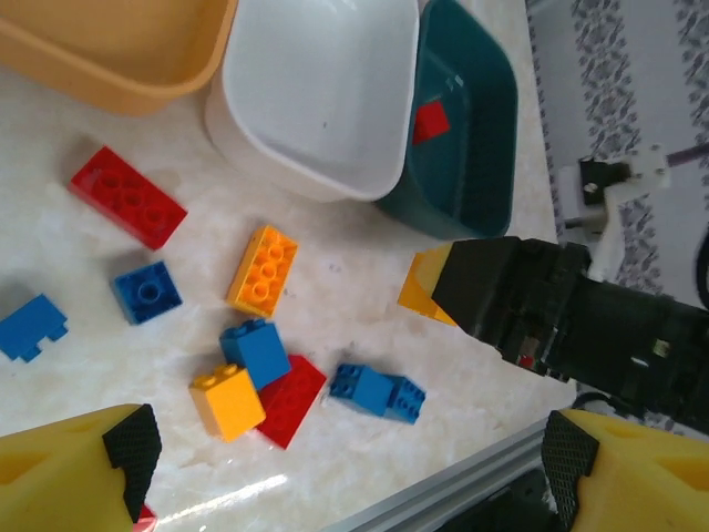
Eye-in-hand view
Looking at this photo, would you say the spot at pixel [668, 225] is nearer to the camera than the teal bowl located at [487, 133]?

No

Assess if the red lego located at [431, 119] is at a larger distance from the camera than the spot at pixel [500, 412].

No

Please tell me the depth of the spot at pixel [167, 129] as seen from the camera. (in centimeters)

About 31.3 cm

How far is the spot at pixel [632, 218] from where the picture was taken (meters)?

About 0.661 m

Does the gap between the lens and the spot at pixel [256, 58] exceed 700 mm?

No

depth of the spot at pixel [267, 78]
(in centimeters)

About 36.8 cm

